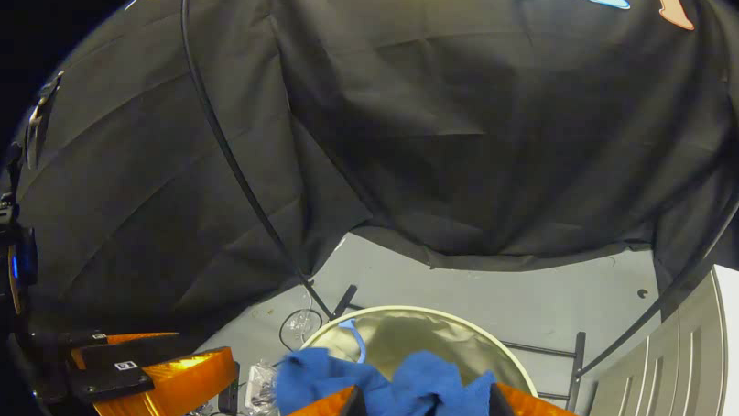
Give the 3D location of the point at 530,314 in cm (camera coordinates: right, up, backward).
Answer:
(58.0, -42.9, -88.1)

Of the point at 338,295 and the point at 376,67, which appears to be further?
the point at 338,295

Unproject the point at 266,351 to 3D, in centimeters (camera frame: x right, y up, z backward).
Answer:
(-45.1, -62.2, -100.9)

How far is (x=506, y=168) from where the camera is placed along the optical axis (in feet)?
2.71

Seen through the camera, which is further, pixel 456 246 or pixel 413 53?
pixel 456 246

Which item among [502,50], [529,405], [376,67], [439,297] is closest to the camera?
[529,405]

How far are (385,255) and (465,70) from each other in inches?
35.88

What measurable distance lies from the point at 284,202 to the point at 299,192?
0.249 feet

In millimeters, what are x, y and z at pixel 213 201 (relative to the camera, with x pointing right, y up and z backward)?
(-525, 49, -891)

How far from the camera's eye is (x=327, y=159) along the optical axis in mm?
1041

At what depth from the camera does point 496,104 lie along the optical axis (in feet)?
2.37

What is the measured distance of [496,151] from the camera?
0.81 metres

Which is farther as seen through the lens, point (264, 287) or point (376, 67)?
point (264, 287)

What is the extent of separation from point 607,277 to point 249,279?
1.45 metres

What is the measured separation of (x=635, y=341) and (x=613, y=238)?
47.9 cm

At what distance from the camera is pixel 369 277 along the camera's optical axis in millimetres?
1214

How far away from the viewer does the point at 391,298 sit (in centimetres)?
110.1

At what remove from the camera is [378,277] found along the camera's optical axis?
1200mm

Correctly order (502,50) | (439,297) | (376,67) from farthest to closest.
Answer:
1. (439,297)
2. (376,67)
3. (502,50)

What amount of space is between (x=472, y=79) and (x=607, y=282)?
100.5cm

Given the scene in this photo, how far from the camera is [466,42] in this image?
65.1cm

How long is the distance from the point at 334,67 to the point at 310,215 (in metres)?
0.66

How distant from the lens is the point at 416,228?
1.08 metres
